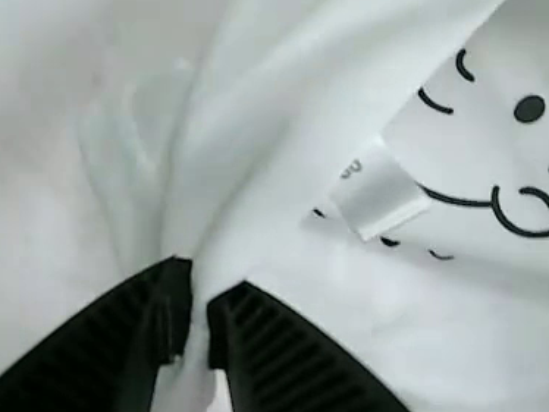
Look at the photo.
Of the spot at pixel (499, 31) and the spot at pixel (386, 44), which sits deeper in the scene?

the spot at pixel (499, 31)

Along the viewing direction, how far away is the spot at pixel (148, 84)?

approx. 22 cm

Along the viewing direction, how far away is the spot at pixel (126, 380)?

approx. 10 cm

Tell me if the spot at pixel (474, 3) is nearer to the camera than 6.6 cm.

no

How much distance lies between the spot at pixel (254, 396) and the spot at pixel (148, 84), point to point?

approx. 14 cm

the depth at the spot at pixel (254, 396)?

approx. 10 cm

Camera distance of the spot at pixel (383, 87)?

approx. 16 cm

